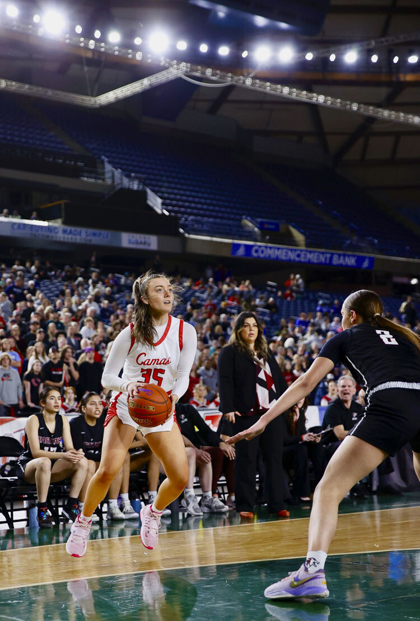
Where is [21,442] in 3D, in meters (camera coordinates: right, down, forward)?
(-2.34, 1.64, 8.46)

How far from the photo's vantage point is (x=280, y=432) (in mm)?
7430

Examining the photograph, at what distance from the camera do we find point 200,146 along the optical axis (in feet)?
117

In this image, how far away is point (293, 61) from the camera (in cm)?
2606

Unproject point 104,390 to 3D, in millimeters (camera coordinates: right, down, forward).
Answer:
(-1634, 1235, 10523)

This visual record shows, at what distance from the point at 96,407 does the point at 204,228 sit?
842 inches

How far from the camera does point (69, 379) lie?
11.1 metres

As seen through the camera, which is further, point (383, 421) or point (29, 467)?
point (29, 467)

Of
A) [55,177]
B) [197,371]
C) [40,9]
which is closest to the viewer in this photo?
[197,371]

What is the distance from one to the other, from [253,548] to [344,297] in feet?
81.1

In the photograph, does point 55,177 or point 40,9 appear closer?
point 40,9

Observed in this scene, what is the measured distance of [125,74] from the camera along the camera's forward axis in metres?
32.2

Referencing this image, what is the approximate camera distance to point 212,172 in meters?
34.2

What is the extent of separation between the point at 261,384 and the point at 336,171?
33553mm

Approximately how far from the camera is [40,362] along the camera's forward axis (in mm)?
11055

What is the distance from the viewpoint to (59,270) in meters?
22.2

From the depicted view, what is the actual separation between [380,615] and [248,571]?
1344 millimetres

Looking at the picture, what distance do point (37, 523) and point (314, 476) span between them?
399 centimetres

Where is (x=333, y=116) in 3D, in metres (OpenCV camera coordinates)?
(6.55, -10.29, 36.06)

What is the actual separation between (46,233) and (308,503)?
1832cm

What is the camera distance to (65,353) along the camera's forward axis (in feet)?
36.4

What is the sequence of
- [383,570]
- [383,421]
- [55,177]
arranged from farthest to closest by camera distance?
1. [55,177]
2. [383,570]
3. [383,421]

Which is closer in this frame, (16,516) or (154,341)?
(154,341)
